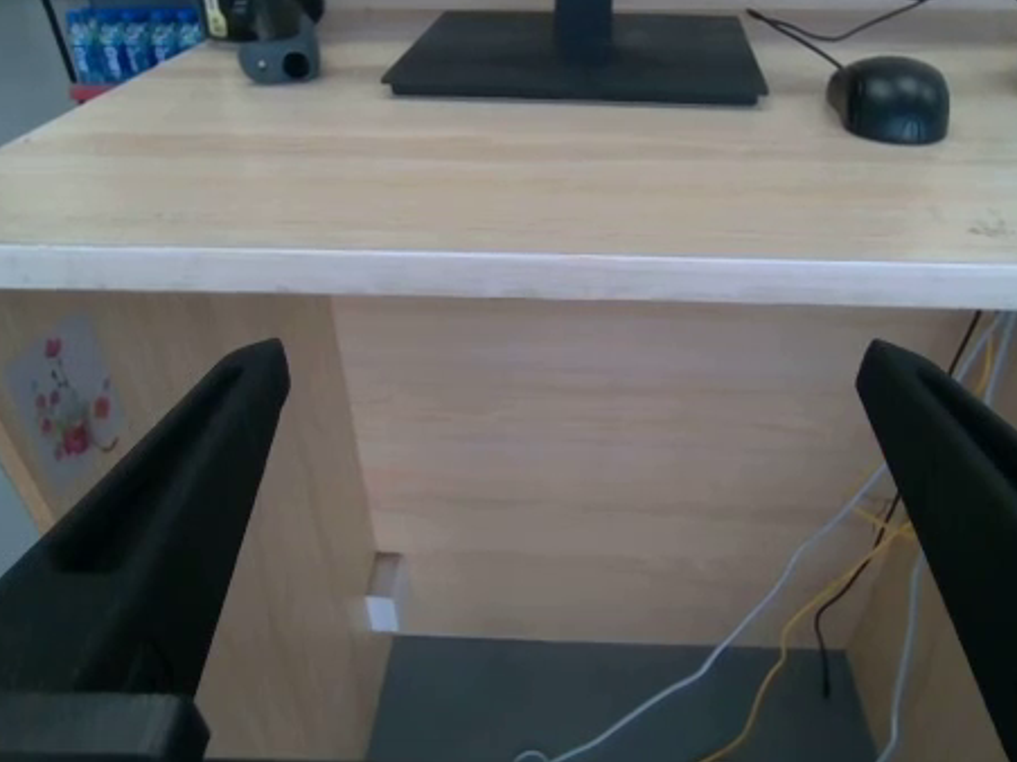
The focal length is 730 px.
Q1. Give your best guess for how wide the mouse located at (889,95) is. Measure in cm. Answer in a sentence.
A1. The width across the mouse located at (889,95) works out to 6.1 cm.

